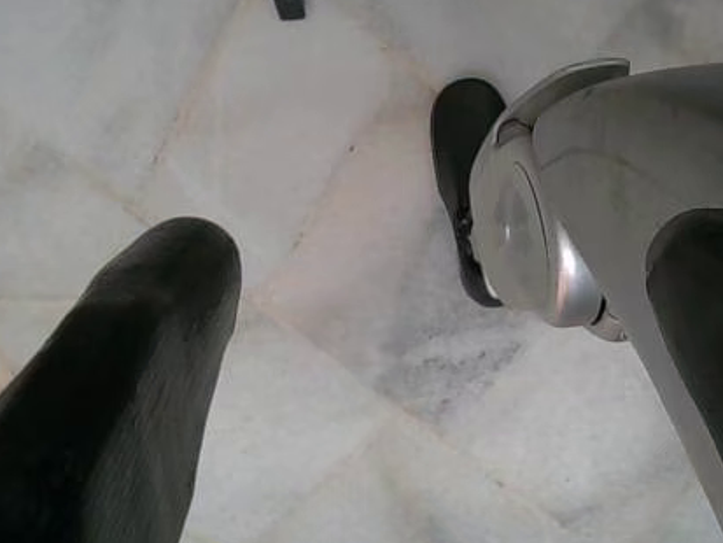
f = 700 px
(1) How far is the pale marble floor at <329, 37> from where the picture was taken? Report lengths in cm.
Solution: 58.2 centimetres
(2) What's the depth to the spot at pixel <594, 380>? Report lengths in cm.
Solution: 61.9 centimetres
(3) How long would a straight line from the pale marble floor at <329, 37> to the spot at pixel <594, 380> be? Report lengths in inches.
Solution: 14.9 inches
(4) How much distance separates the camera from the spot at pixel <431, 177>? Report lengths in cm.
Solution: 59.7 centimetres
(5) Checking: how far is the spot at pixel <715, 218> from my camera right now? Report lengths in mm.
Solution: 93 millimetres
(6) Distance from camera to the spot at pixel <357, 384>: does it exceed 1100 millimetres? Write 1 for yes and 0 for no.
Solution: 0
